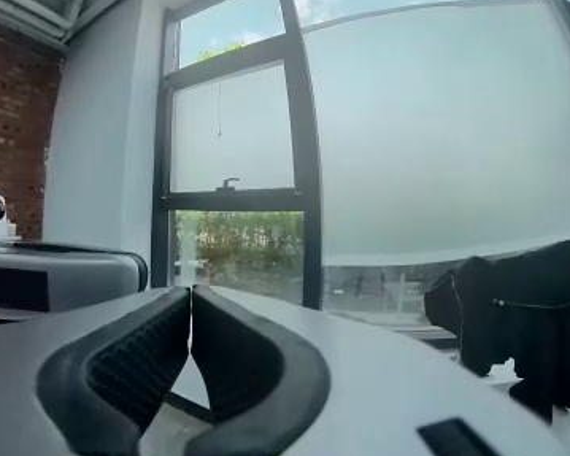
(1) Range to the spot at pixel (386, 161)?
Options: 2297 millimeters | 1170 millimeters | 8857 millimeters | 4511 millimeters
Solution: 1170 millimeters
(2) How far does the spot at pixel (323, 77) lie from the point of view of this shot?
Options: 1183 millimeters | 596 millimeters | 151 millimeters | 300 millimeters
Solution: 1183 millimeters
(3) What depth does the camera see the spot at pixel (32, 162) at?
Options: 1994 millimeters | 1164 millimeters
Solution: 1164 millimeters
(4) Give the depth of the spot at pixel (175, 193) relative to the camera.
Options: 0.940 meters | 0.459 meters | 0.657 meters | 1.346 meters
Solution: 1.346 meters
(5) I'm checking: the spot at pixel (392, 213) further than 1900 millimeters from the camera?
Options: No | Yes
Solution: No
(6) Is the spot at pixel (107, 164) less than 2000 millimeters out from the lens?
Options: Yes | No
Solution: Yes
